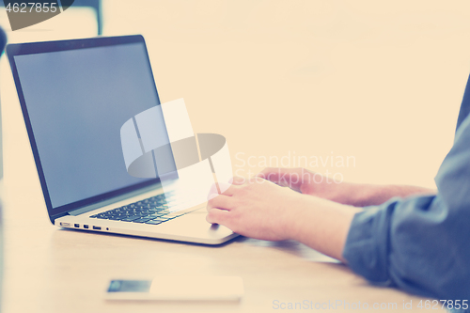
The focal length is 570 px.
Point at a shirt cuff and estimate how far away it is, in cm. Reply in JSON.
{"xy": [370, 242], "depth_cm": 66.0}
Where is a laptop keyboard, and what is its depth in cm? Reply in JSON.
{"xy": [144, 211], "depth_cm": 89.2}
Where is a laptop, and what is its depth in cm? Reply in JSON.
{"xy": [91, 138], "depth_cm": 97.4}
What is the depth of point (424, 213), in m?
0.64
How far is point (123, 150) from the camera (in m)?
1.04
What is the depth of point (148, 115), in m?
1.10
